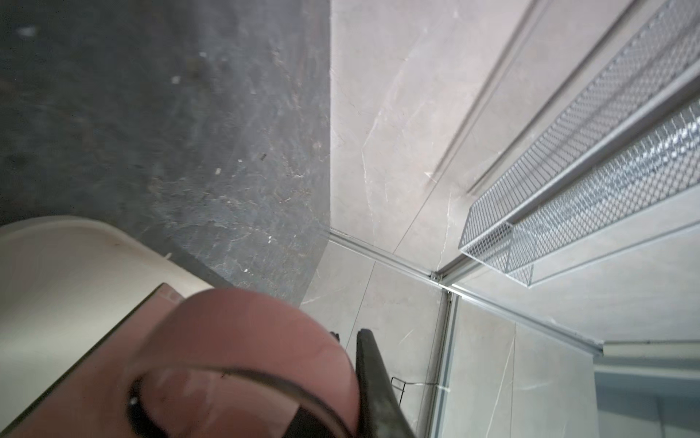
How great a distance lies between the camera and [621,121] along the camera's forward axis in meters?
0.19

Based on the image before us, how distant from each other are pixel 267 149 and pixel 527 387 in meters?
0.98

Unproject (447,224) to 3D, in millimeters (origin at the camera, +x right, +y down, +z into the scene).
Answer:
(239, 38, 600)

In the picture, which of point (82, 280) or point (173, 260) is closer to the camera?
point (82, 280)

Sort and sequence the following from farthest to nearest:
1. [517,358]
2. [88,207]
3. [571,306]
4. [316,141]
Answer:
[517,358] > [571,306] > [316,141] > [88,207]

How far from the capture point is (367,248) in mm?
879

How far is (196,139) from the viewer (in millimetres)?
169

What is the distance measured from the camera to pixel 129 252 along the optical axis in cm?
14.4

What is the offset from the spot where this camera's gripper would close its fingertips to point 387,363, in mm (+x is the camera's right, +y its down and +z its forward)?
(116, 396, 657)

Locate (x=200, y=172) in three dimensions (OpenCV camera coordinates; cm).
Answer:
(-11.1, -2.5, 18.3)

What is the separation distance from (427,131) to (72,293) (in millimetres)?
428

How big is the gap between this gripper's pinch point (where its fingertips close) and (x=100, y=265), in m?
0.14

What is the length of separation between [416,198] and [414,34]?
1.064 feet

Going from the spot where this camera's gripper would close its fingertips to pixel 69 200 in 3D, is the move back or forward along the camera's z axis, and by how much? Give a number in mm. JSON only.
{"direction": "forward", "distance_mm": 18}

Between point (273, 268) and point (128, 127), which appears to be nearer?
point (128, 127)

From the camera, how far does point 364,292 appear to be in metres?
0.84

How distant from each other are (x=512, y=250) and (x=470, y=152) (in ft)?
0.60

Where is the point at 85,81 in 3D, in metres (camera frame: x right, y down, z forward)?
(-0.112, -0.050, 0.104)

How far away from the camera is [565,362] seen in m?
0.78

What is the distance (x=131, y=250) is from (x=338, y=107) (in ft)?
1.21

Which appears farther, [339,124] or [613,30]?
[339,124]

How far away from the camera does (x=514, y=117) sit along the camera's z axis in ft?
1.13

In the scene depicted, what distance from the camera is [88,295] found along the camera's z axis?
13.1 cm

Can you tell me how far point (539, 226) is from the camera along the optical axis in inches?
17.23

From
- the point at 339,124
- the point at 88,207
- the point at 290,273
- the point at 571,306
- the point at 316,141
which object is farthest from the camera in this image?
the point at 571,306

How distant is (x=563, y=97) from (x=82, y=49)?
43.1 cm

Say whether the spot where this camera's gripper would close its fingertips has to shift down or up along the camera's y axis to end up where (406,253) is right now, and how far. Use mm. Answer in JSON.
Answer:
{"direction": "down", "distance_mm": 94}
